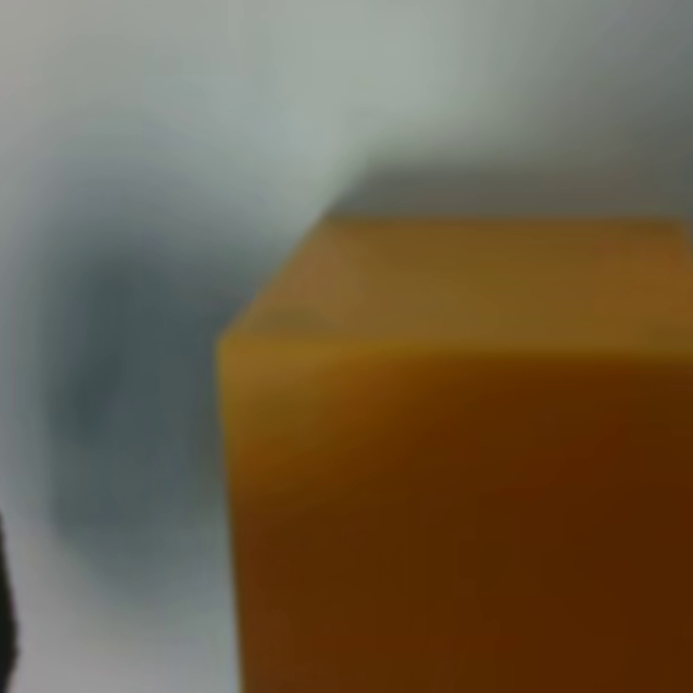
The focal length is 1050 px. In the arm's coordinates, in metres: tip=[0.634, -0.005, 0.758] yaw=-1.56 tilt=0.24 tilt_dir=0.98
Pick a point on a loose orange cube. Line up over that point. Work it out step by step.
Loose orange cube: pixel (479, 446)
Going straight down, the gripper lands at: (404, 549)
Offset right in the image: about 0.010 m
Offset up in the image: about 0.024 m
Image right, in the arm's axes = (cos(yaw), sin(yaw)) = (cos(-1.56), sin(-1.56)) = (0.011, -1.000)
Image up, in the arm's axes = (-sin(yaw), cos(yaw)) = (1.000, 0.011)
Move = offset right * image right + offset up * image up = 0.010 * (0.011, -1.000) + 0.024 * (1.000, 0.011) = (0.024, -0.010) m
Target = tip + move = (0.634, -0.005) + (0.024, -0.010) = (0.658, -0.015) m
Distance to move = sqrt(0.024^2 + (-0.010)^2) = 0.026 m
Lined up before the move (within 0.02 m)? 0.026 >= 0.02, so no
